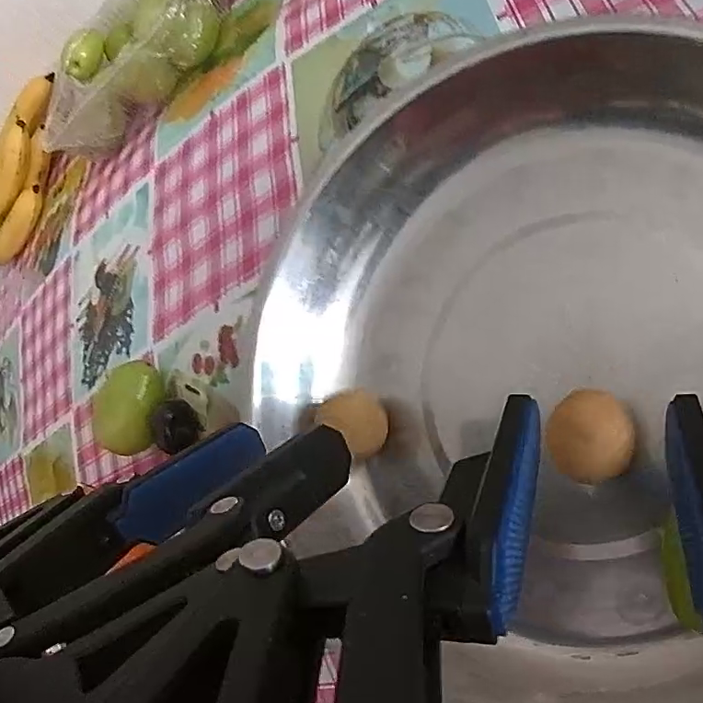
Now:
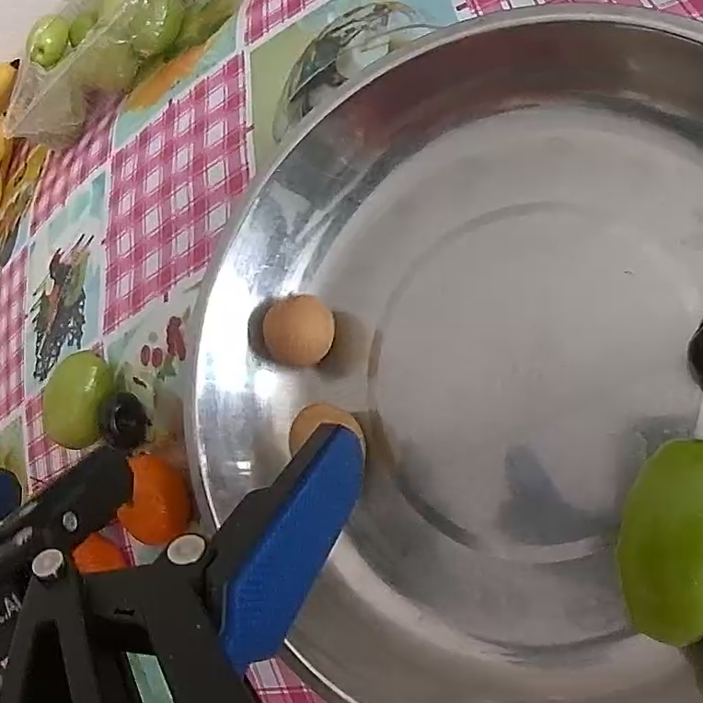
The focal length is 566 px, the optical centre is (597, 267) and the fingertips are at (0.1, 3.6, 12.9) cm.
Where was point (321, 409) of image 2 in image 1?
[375, 417]
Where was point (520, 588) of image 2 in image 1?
[572, 584]
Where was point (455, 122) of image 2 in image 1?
[503, 134]
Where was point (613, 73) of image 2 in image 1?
[655, 83]
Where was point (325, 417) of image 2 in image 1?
[379, 426]
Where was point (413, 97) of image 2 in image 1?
[460, 109]
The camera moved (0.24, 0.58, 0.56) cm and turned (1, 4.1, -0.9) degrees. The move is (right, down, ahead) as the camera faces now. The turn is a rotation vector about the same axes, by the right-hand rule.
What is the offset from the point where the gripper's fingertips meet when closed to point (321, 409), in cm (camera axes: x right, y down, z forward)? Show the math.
In image 1: (375, 417)
Lens distortion: too large to triangulate
Depth: about 16.2 cm
Right of the camera: about -8.8 cm
Down from the camera: about 4.6 cm
Offset = (right, down, depth) - fingertips = (-8.8, 4.6, 16.2) - (0.1, 3.6, 12.9) = (-8.9, 1.0, 3.3) cm
If I closed now, would that point be between the fingertips? no
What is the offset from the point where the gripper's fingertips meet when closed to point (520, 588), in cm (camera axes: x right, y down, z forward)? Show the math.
In image 1: (572, 584)
Lens distortion: large, but it mostly cancels out here
With the camera's turn undone = (572, 584) rotated by (-1, -4.1, 0.9) degrees = (526, 598)
Parallax in y = 598 - 588 = 10 px
Pixels from centre = 598 - 267 = 331 px
Depth = (focal length * move down - pixels from centre * move ahead) / parallax = (566 * 0.58 - 331 * 0.56) / 10 = (328.28 - 185.36) / 10 = 142.92 / 10 = 14.3 cm
Right of the camera: about -2.2 cm
Down from the camera: about 9.3 cm
Offset = (right, down, depth) - fingertips = (-2.2, 9.3, 14.3) - (0.1, 3.6, 12.9) = (-2.3, 5.7, 1.4) cm
If I closed now, would that point be between the fingertips? no
